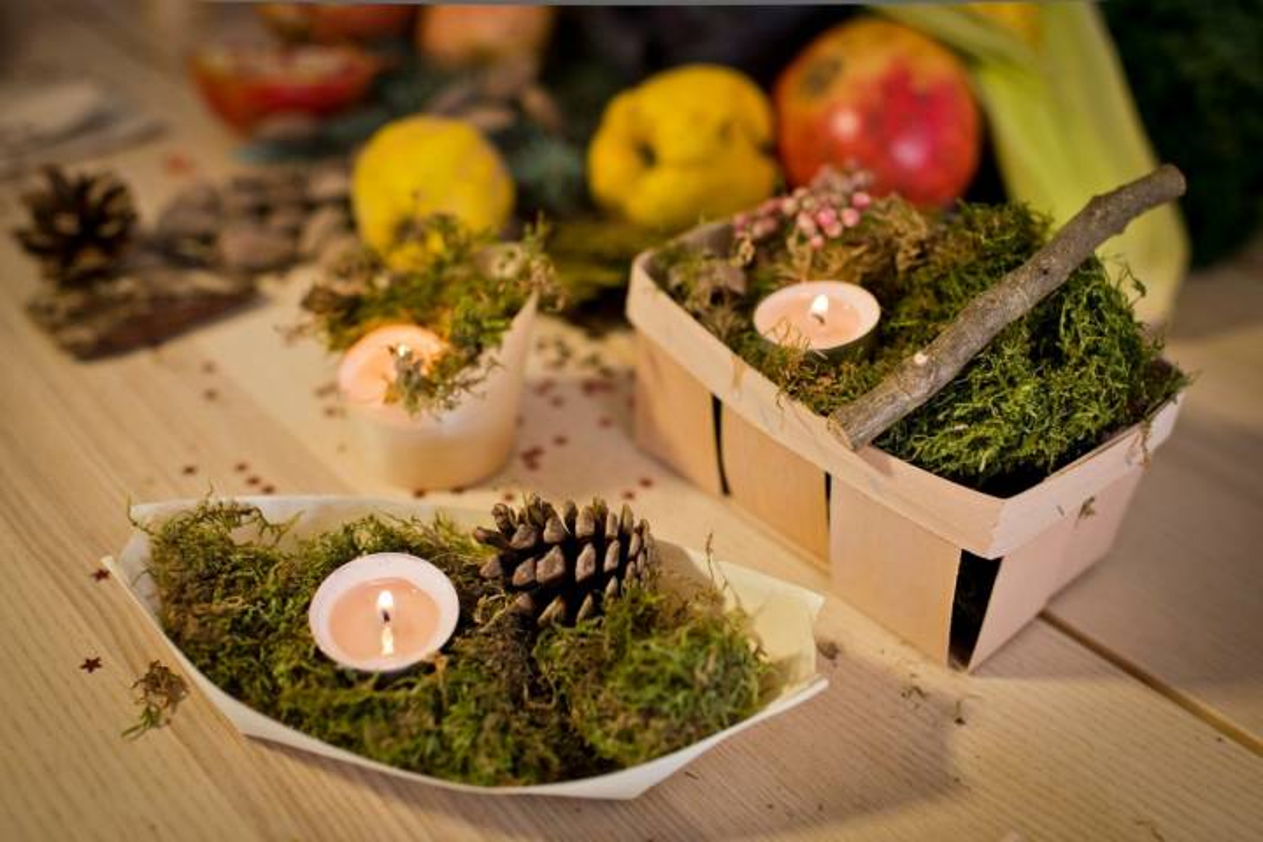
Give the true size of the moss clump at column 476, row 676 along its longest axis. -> 158 mm
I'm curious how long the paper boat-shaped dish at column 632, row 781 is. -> 191 mm
